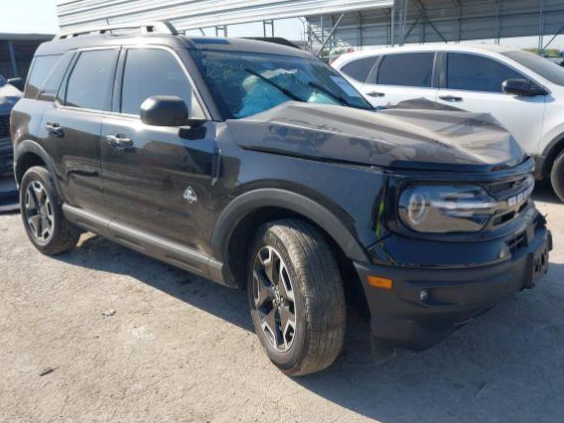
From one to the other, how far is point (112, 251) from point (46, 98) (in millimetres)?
1497

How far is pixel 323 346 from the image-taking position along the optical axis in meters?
2.48

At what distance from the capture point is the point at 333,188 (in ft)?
7.69

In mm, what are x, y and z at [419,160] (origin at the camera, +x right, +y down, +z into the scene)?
(627, -230, 2252)

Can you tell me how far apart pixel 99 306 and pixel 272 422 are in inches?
70.5

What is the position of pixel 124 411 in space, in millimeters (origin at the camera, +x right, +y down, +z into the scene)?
(-785, 1000, 2481)

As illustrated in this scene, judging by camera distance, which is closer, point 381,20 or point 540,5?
point 540,5

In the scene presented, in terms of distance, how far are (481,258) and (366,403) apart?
934 mm

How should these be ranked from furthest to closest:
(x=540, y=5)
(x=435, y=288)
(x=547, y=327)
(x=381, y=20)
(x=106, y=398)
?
(x=381, y=20)
(x=540, y=5)
(x=547, y=327)
(x=106, y=398)
(x=435, y=288)

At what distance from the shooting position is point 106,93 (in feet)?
12.1

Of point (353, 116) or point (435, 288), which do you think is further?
point (353, 116)

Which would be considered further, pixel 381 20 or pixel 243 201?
pixel 381 20

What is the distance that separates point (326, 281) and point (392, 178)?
60 cm

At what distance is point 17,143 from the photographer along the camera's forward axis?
15.3 feet

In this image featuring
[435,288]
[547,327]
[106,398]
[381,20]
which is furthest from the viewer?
[381,20]

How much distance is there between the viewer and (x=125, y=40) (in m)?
3.64

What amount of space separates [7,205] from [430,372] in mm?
5769

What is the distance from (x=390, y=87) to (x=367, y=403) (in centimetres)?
520

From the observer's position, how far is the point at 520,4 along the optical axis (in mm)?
18760

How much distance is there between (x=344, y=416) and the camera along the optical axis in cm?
243

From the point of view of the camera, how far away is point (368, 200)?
7.37ft

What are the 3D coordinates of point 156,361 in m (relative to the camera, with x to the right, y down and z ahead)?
(-0.74, 0.88, 2.91)

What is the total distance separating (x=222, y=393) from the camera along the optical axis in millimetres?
2607
